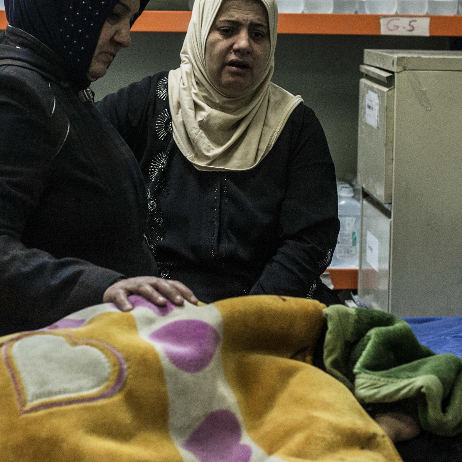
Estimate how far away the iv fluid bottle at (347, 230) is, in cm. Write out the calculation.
Opposite edges: (349, 183), (342, 267)
Real size ≈ 27.8 cm
Size in pixels = sqrt((349 - 342)^2 + (267 - 183)^2) = 84 px
Focal length ≈ 1060 px
Distance from the camera = focal length * real size / size in pixels = 1060 * 27.8 / 84 = 350.8 cm
